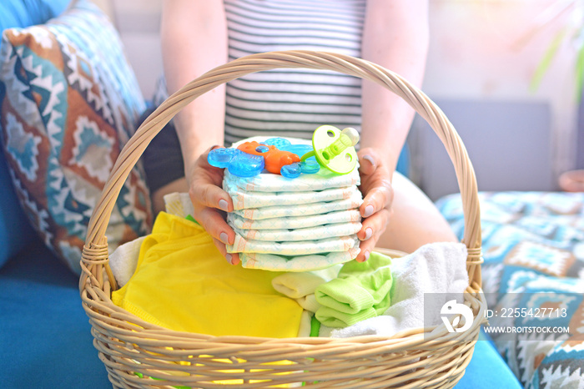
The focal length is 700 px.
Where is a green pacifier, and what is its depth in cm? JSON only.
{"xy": [334, 149], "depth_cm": 59.6}
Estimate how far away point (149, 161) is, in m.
0.848
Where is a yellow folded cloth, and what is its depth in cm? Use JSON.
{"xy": [202, 287], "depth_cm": 64.1}
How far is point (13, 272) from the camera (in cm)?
78.7
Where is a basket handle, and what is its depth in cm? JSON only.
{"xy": [266, 63], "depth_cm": 58.3}
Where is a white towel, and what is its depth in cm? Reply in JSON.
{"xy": [412, 288], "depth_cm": 62.8}
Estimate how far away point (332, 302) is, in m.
0.606
